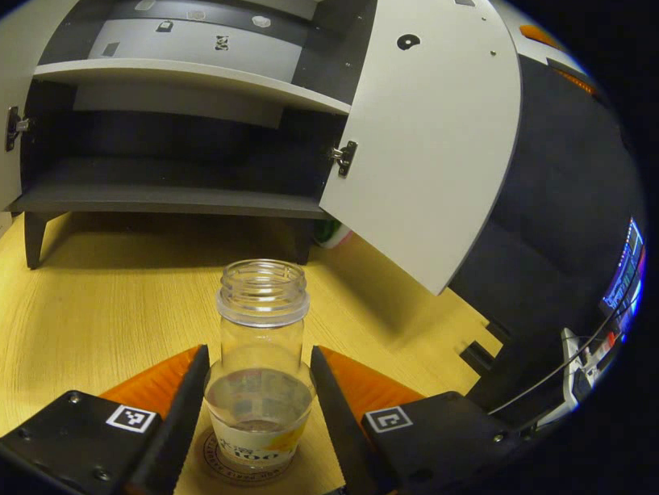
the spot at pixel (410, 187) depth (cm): 26.9
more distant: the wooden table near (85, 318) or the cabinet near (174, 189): cabinet
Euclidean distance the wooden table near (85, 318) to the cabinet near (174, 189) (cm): 21.8
